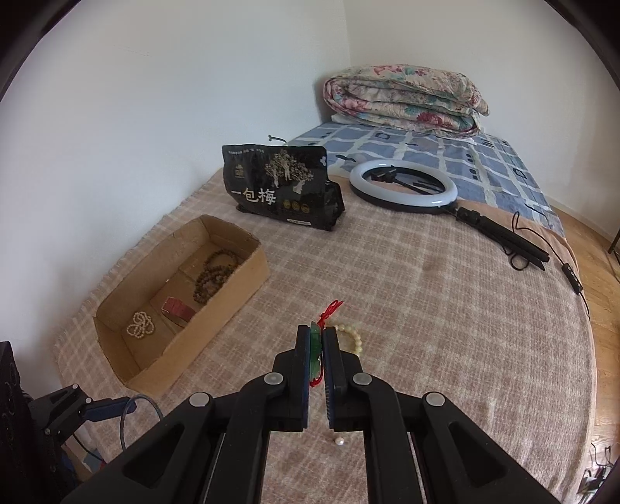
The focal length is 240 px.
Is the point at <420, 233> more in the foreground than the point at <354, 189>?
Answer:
yes
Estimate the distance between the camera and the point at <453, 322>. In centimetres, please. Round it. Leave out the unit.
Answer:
26
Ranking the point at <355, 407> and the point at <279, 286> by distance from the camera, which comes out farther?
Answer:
point at <279, 286>
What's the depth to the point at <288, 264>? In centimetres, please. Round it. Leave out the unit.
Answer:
36
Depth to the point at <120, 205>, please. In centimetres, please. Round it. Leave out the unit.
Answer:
41
